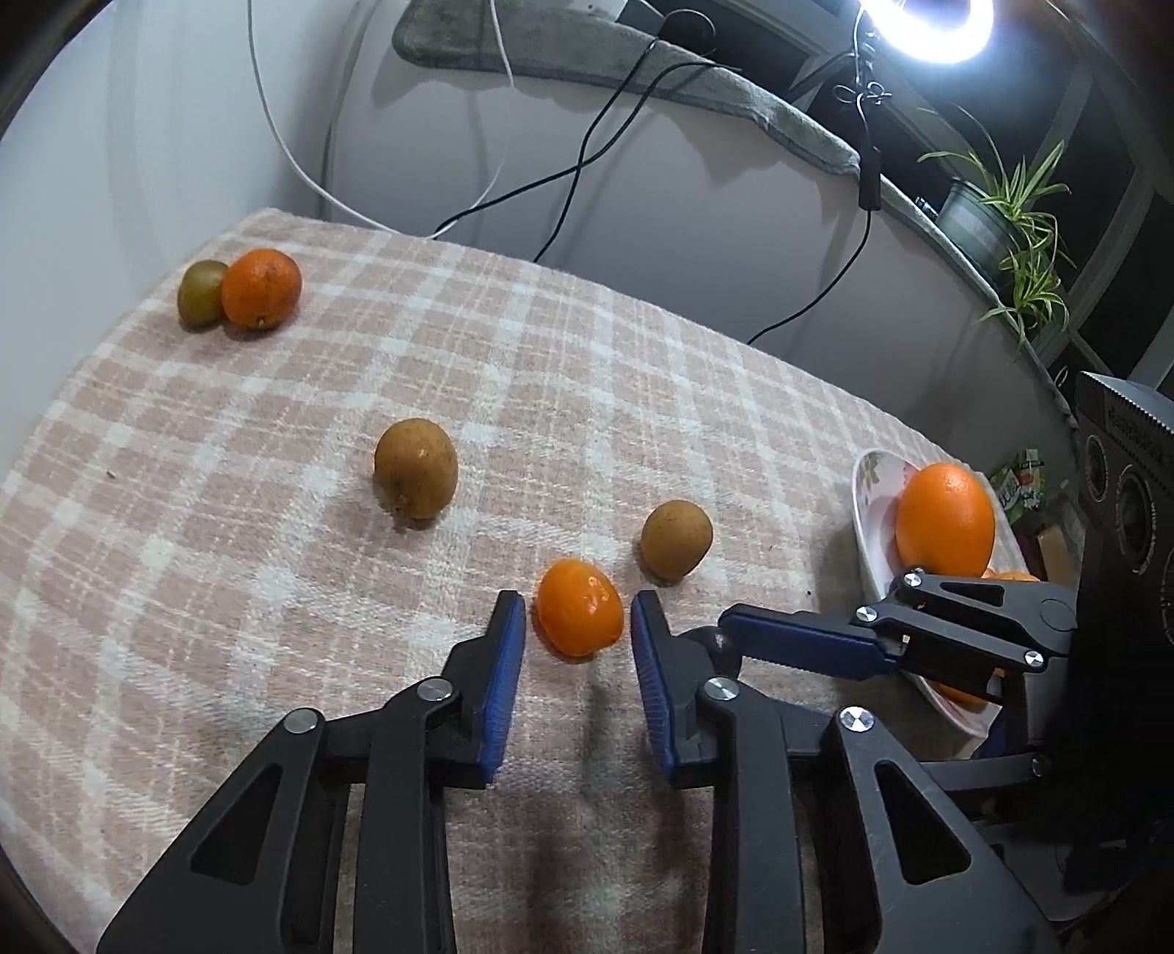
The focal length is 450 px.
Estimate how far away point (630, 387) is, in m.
0.219
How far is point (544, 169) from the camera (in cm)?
32.8
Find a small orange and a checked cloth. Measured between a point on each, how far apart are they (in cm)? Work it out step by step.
Small orange: at (580, 606), depth: about 12.1 cm
Checked cloth: at (514, 382), depth: about 19.0 cm
Difference across the image: about 8.3 cm
Depth difference = 19.0 - 12.1 = 6.9 cm
Total distance = sqrt(difference across the image^2 + depth difference^2) = sqrt(8.3^2 + 6.9^2) = 10.8 cm
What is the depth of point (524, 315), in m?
0.223
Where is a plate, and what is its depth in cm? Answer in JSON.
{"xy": [866, 478], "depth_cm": 20.4}
